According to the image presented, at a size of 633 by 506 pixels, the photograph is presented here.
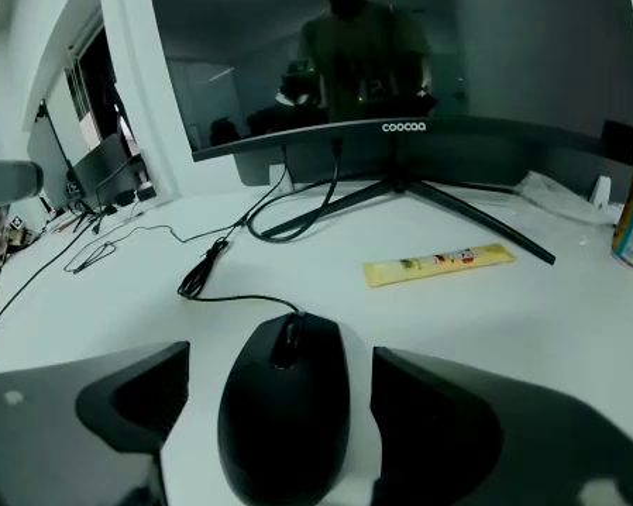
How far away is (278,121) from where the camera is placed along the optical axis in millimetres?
228

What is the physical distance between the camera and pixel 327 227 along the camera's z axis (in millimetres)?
265

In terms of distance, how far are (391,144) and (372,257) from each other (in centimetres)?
18.0

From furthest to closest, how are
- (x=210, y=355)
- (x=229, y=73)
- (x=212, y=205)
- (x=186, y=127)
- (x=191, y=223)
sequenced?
(x=212, y=205), (x=191, y=223), (x=186, y=127), (x=229, y=73), (x=210, y=355)

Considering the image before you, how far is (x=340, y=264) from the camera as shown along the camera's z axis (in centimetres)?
20.7

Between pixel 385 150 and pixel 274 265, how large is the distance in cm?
23.1

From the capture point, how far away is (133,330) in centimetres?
15.1

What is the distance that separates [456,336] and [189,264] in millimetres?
274

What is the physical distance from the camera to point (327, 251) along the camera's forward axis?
22.5 centimetres

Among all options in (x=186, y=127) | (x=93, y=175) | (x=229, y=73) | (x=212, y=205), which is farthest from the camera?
(x=93, y=175)

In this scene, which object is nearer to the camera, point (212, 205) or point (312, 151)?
point (312, 151)

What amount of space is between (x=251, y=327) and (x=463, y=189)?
13.15 inches

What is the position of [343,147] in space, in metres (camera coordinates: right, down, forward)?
(0.045, -0.161, 0.307)

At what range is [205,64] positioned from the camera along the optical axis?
194 millimetres

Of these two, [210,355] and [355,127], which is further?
[355,127]

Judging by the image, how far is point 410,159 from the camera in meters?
0.298

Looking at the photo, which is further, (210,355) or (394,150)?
(394,150)

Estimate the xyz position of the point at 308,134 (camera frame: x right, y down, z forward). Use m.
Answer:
(-0.006, -0.138, 0.228)

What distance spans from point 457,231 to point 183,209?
50.9 centimetres

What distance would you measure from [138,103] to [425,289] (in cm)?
82.6

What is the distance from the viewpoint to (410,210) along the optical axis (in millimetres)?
276

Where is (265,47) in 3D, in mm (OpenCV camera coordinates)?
(-47, -231, 174)

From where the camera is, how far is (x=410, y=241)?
0.729ft
